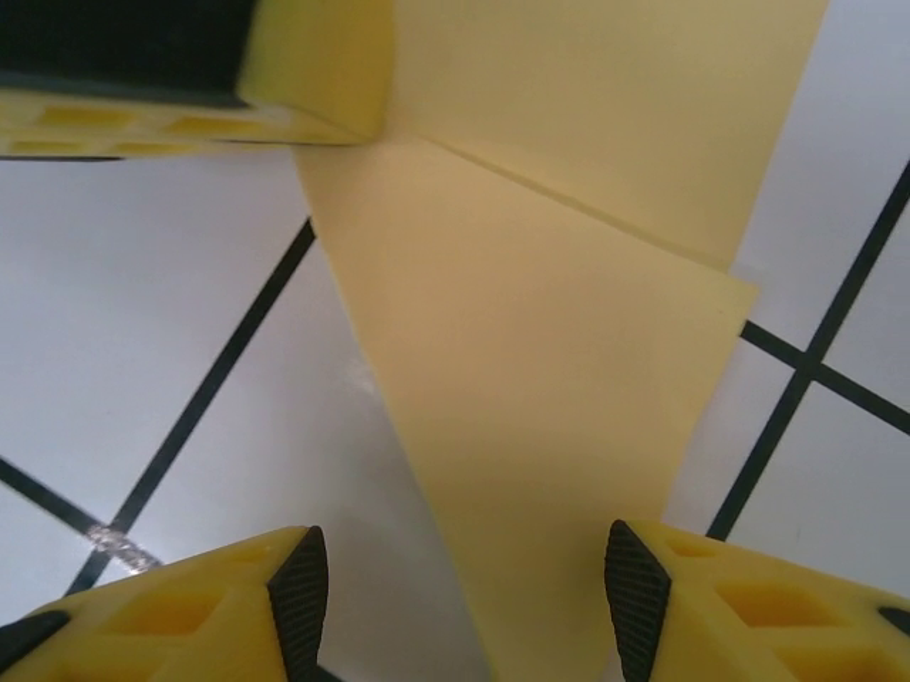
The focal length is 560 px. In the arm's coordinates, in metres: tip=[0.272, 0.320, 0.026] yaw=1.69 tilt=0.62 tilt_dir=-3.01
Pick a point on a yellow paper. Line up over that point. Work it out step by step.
Yellow paper: at (640, 110)
Going straight down, the gripper lands at: (467, 537)
Offset right in the picture ≈ 0.037 m
Offset up in the picture ≈ 0.085 m
Picture right, in the arm's axes = (cos(yaw), sin(yaw)) = (cos(1.69), sin(1.69)) = (-0.119, 0.993)
Picture up, in the arm's axes = (-sin(yaw), cos(yaw)) = (-0.993, -0.119)
Move = offset right · picture right + offset up · picture up = 0.037 · (-0.119, 0.993) + 0.085 · (-0.993, -0.119) = (-0.089, 0.027) m
New position = tip + move = (0.272, 0.320) + (-0.089, 0.027) = (0.183, 0.347) m
Length of the move = √((-0.089)² + 0.027²) = 0.093 m
Lined up before moving (within 0.02 m)? 0.093 ≥ 0.02, so no
